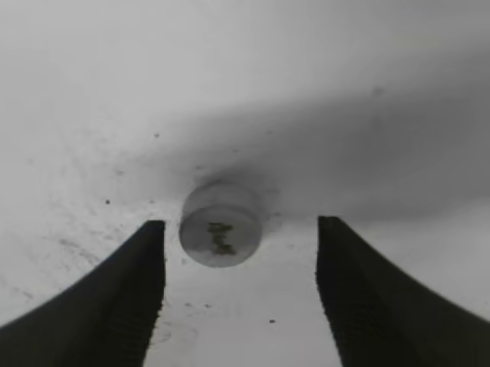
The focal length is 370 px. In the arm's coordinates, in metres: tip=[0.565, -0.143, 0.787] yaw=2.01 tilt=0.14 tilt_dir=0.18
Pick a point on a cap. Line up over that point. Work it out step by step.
Cap: pixel (220, 232)
Where the gripper would land: (243, 238)
Offset right in the image: about -0.008 m
Offset up in the image: about 0.002 m
Image right, in the arm's axes = (cos(yaw), sin(yaw)) = (cos(2.01), sin(2.01)) = (-0.425, 0.905)
Image up, in the arm's axes = (-sin(yaw), cos(yaw)) = (-0.905, -0.425)
Move = offset right * image right + offset up * image up = -0.008 * (-0.425, 0.905) + 0.002 * (-0.905, -0.425) = (0.002, -0.008) m
Goal = tip + move = (0.565, -0.143) + (0.002, -0.008) = (0.567, -0.151) m
Length of the move = sqrt(0.002^2 + (-0.008)^2) = 0.008 m
Lined up before moving (within 0.02 m)? 0.008 < 0.02, so yes
